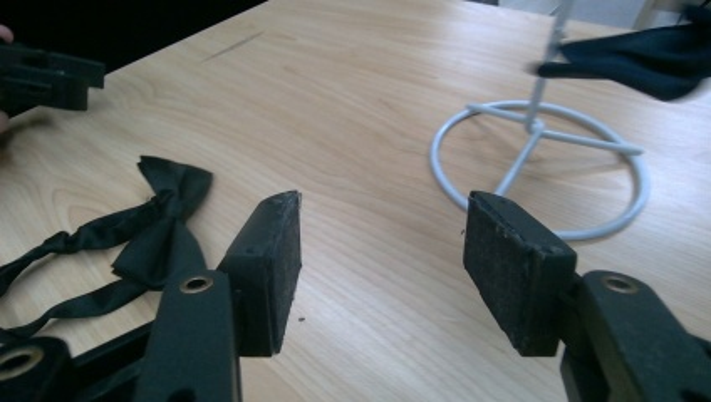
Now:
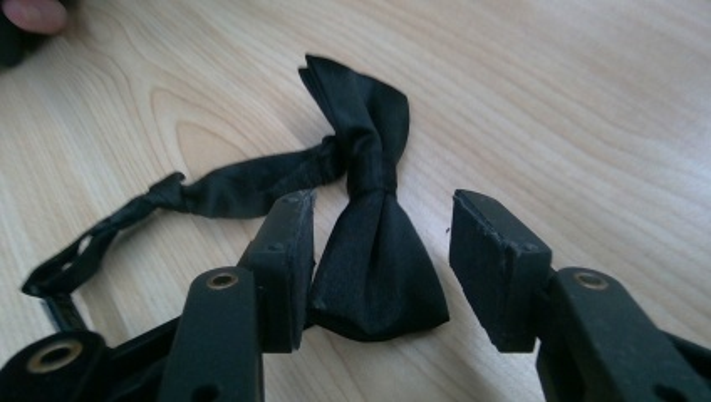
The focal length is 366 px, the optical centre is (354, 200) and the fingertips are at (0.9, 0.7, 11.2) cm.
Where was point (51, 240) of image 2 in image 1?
out of view
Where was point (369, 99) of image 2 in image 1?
[181, 176]
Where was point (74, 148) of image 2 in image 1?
out of view
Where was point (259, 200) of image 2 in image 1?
[111, 234]
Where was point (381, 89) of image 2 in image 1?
[191, 170]
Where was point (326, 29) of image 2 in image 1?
[173, 143]
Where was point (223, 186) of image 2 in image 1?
[89, 232]
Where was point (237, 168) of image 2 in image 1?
[99, 221]
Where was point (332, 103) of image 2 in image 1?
[153, 178]
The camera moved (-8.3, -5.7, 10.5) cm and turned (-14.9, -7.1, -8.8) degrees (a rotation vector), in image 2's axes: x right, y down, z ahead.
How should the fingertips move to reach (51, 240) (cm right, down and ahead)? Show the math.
Match in image 1: out of view, so can't triangulate
Estimated depth ≈ 13.7 cm
Right of the camera ≈ -11.5 cm
Down from the camera ≈ 1.5 cm
Offset = (right, down, depth) - fingertips = (-11.5, 1.5, 13.7) - (0.9, 0.7, 11.2) = (-12.4, 0.8, 2.5) cm
Is that point where the fingertips would close? no
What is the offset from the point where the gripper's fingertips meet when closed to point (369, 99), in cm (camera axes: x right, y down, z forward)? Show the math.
Match in image 1: (181, 176)
Lens distortion: small
With the camera's turn undone = (181, 176) rotated by (14.9, 7.1, 8.8) degrees = (238, 57)
Disparity in x = 238 - 369 = -131 px
Pixels from centre = 238 - 354 = -116 px
Depth = (focal length · move right - pixels from centre · move ahead) / disparity = (366 · (-8.3) - (-116) · 10.5) / (-131) = (-3037.8 - (-1218)) / (-131) = -1819.8 / (-131) = 13.9 cm
Right of the camera = (x - centre x) · depth / focal length = (369 - 354) · 13.9 / 366 = 0.6 cm
Down from the camera = (y - centre y) · depth / focal length = (99 - 200) · 13.9 / 366 = -3.8 cm
Offset = (right, down, depth) - fingertips = (0.6, -3.8, 13.9) - (0.9, 0.7, 11.2) = (-0.3, -4.5, 2.7) cm
Is that point where the fingertips would close? no
